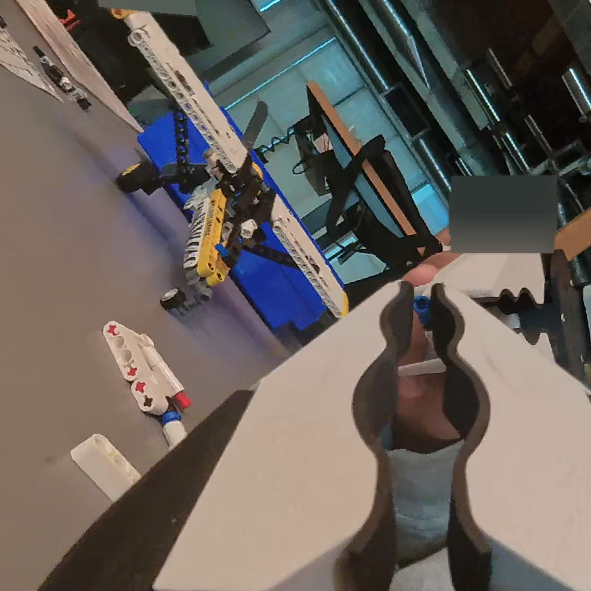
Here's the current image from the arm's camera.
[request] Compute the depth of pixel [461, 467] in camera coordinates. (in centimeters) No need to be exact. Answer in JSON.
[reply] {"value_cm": 8}
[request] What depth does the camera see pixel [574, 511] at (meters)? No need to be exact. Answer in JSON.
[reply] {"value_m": 0.06}
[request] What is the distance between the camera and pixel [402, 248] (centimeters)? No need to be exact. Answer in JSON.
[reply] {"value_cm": 204}
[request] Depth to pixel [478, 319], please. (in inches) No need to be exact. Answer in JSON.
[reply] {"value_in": 4}
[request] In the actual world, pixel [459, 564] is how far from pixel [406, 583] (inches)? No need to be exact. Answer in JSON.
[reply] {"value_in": 9}
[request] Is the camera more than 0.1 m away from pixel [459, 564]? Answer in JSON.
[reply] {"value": false}
